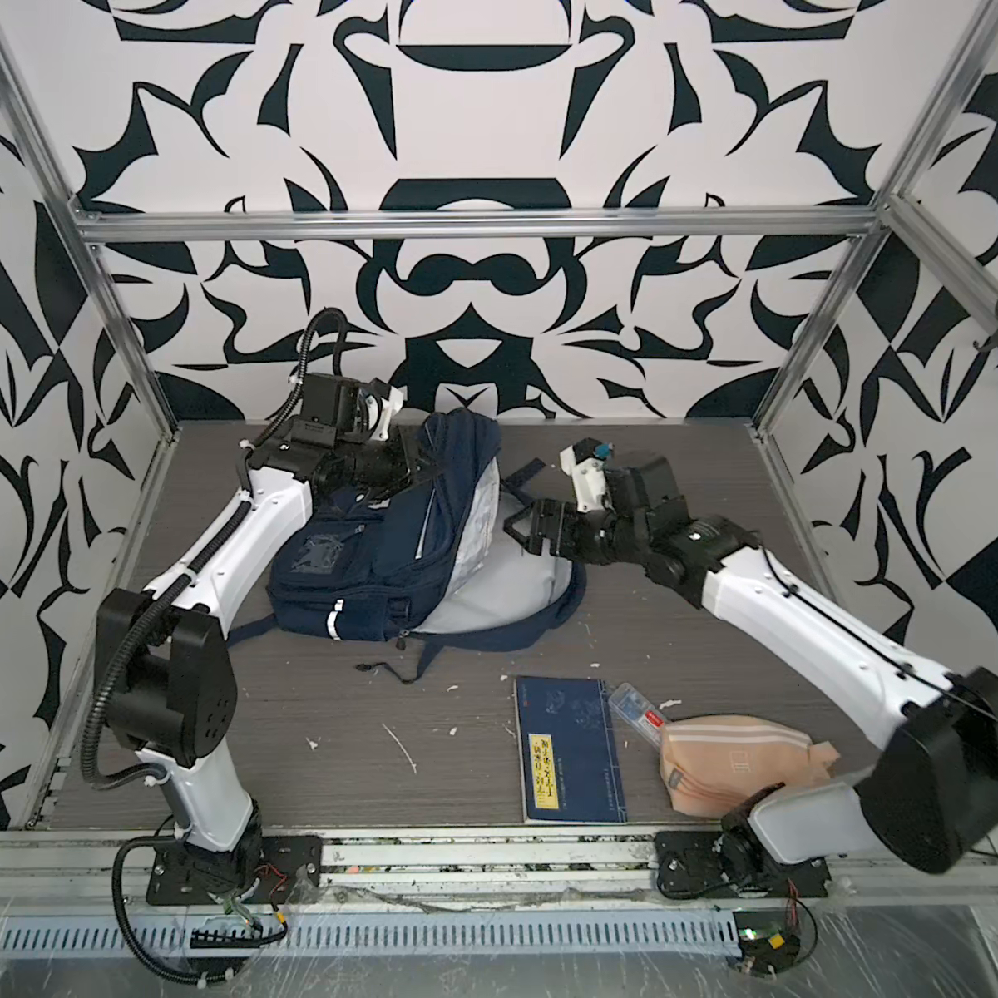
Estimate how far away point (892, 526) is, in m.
0.938
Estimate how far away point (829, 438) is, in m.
1.098
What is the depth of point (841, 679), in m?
0.478
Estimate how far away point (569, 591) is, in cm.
91.8
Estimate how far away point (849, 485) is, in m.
1.023
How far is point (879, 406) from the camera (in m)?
0.970
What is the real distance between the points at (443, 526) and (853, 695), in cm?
46.4
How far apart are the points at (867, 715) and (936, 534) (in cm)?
56.8
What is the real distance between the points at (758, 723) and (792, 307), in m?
0.704
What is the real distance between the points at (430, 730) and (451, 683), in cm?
7.6
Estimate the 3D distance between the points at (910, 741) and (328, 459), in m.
1.134
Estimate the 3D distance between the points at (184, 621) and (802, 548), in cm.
102.0
